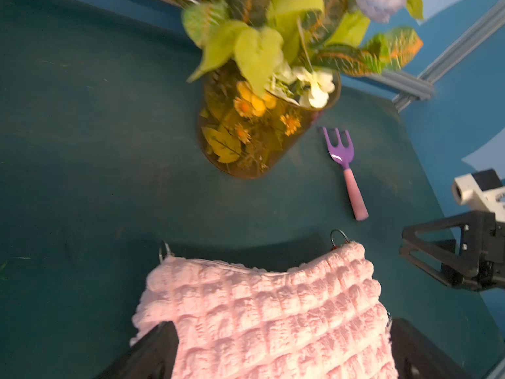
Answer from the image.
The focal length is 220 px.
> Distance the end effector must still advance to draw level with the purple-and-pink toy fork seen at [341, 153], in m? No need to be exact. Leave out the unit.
0.39
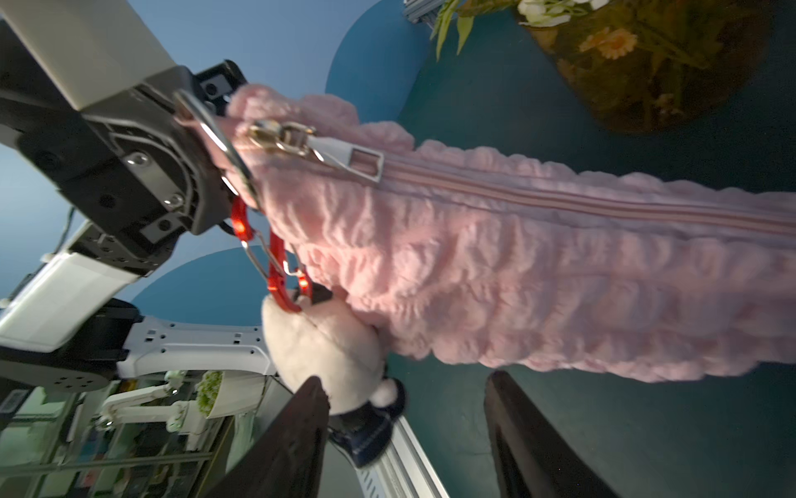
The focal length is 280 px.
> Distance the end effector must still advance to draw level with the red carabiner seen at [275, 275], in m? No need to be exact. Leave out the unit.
0.04
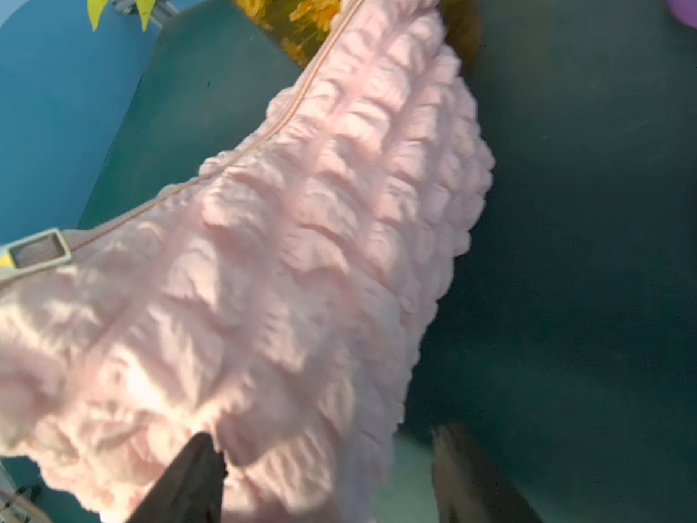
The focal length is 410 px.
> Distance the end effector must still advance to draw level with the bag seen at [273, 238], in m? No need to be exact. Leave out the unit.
0.06
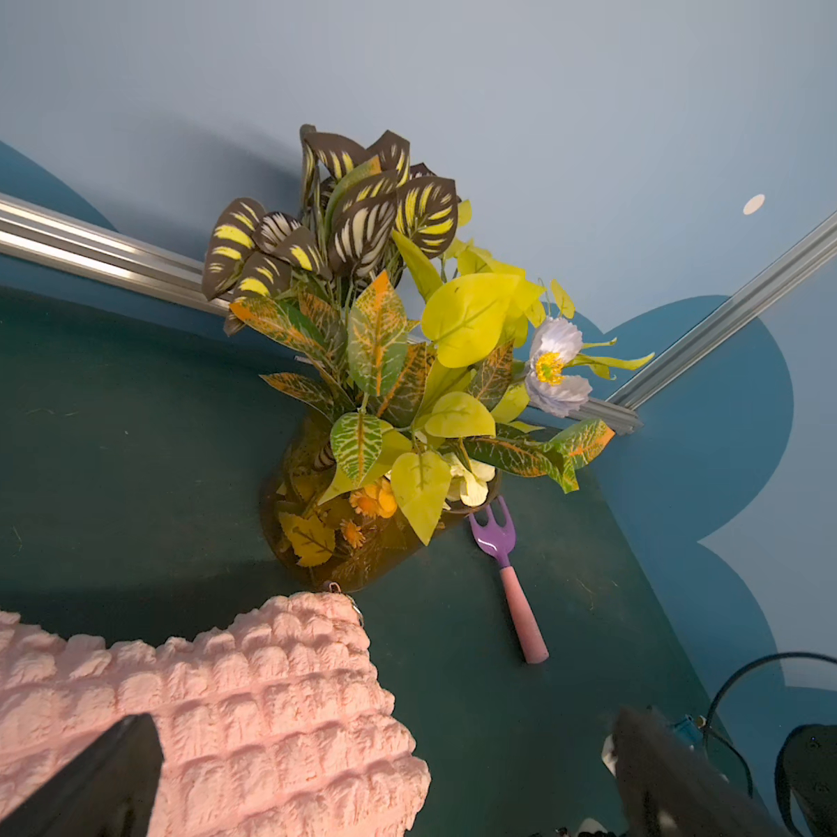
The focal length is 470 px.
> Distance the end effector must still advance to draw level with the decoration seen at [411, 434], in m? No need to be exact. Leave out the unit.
0.20
